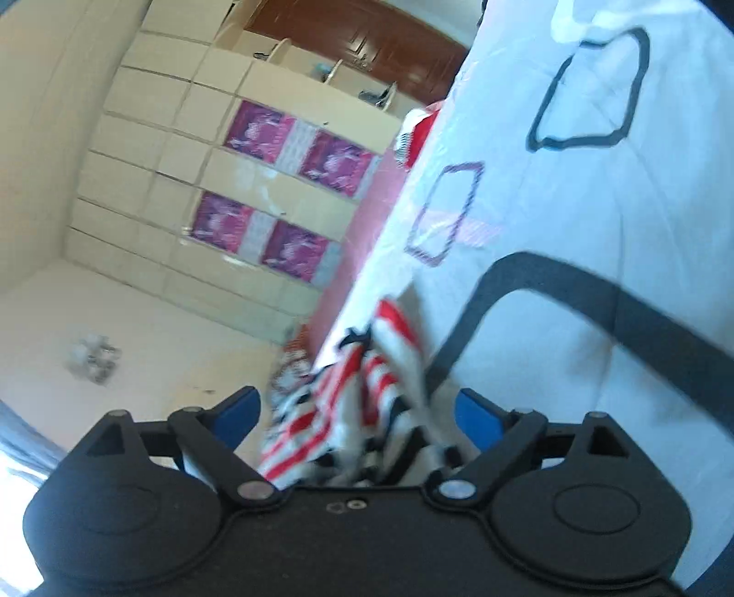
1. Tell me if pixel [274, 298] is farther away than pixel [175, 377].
Yes.
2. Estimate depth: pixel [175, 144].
2.07 m.
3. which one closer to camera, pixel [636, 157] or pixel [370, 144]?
Pixel [636, 157].
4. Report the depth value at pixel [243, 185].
2.32 m.
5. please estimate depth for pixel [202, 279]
2.54 m.
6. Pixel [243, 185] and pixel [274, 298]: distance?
0.93 m.
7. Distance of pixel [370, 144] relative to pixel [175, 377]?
2.14 m.
